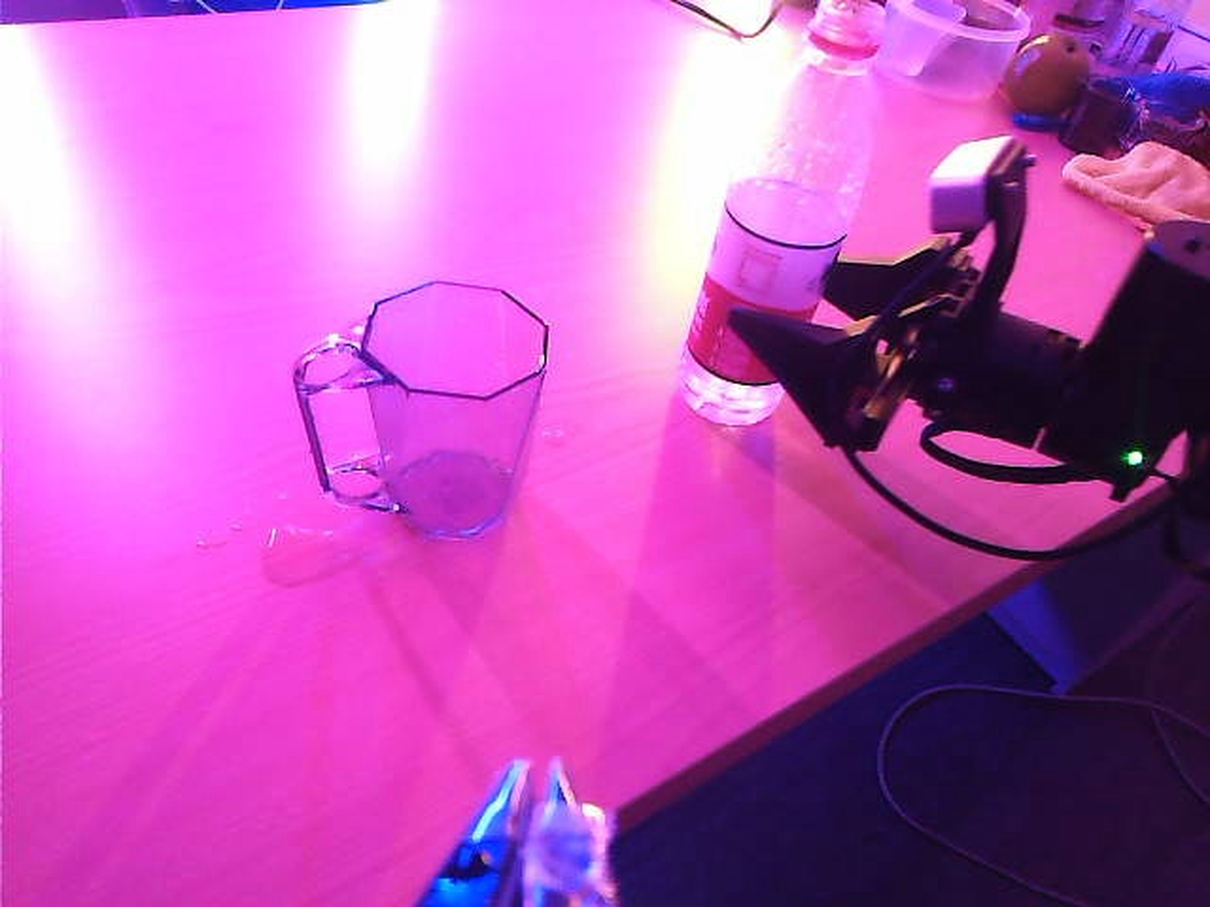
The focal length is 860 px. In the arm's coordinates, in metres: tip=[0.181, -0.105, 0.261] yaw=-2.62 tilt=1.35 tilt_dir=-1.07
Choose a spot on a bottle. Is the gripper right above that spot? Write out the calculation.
Bottle: pixel (796, 193)
Going straight down, the gripper lands: below the image
Error right in the image ≈ 0.099 m
Error up in the image ≈ 0.342 m
Image right, in the arm's axes = (cos(yaw), sin(yaw)) = (cos(-2.62), sin(-2.62)) = (-0.867, -0.498)
Image up, in the arm's axes = (-sin(yaw), cos(yaw)) = (0.498, -0.867)
Move = error right * image right + error up * image up = 0.099 * (-0.867, -0.498) + 0.342 * (0.498, -0.867) = (0.084, -0.346) m
Goal = tip + move = (0.181, -0.105) + (0.084, -0.346) = (0.265, -0.451) m
Distance to move = sqrt(0.084^2 + (-0.346)^2) = 0.356 m
Lined up (within 0.02 m)? 0.356 >= 0.02, so no
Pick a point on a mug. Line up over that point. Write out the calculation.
Mug: pixel (447, 358)
Going straight down, the gripper lands: below the image
Error right in the image ≈ -0.060 m
Error up in the image ≈ 0.291 m
Image right, in the arm's axes = (cos(yaw), sin(yaw)) = (cos(-2.62), sin(-2.62)) = (-0.867, -0.498)
Image up, in the arm's axes = (-sin(yaw), cos(yaw)) = (0.498, -0.867)
Move = error right * image right + error up * image up = -0.060 * (-0.867, -0.498) + 0.291 * (0.498, -0.867) = (0.197, -0.222) m
Goal = tip + move = (0.181, -0.105) + (0.197, -0.222) = (0.378, -0.327) m
Distance to move = sqrt(0.197^2 + (-0.222)^2) = 0.297 m
Lined up before the move (within 0.02 m)? 0.297 >= 0.02, so no
